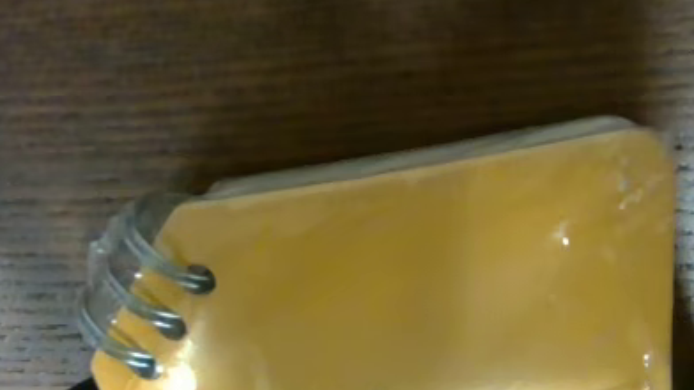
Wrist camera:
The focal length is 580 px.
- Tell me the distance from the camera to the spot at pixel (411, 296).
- 7.1 cm
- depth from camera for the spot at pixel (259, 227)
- 7.2 cm
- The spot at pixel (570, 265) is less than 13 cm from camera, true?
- yes
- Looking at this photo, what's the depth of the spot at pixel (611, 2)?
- 6.8 cm
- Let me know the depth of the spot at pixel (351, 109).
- 7.9 cm
